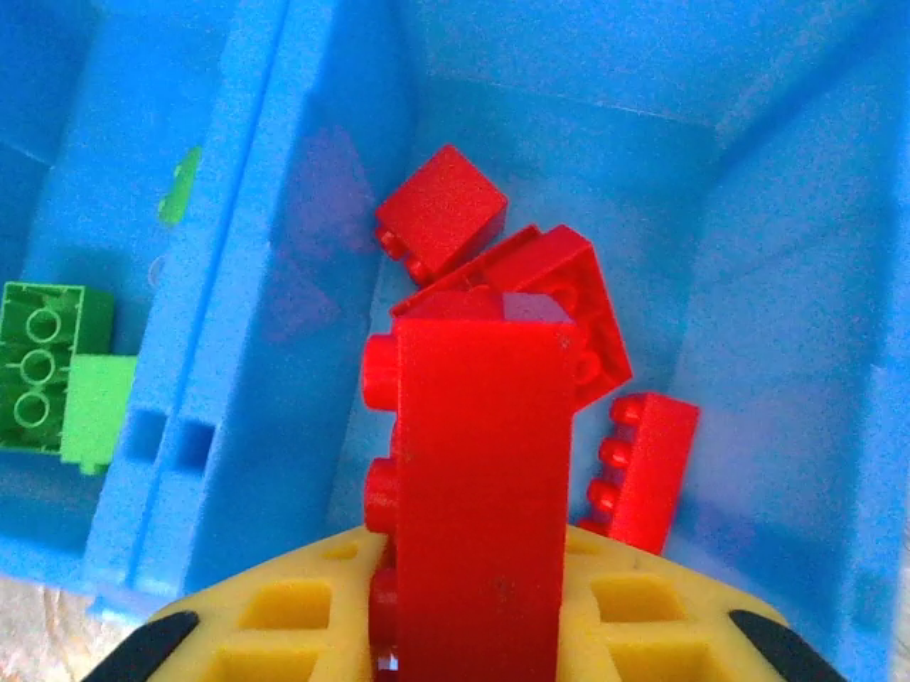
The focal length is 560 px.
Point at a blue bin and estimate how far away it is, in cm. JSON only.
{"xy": [718, 141], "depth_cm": 22.5}
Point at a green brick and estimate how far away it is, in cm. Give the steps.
Location: (100, 377)
Opposite edges: (89, 474), (104, 356)
Apparent size = √((104 − 89)² + (474 − 356)²) = 119 px
Actual size ≈ 4.2 cm
Distance = focal length × actual size / apparent size = 560 × 4.2 / 119 = 19.8 cm
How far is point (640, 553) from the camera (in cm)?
7.8
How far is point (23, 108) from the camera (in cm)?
22.2
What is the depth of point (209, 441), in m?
0.119
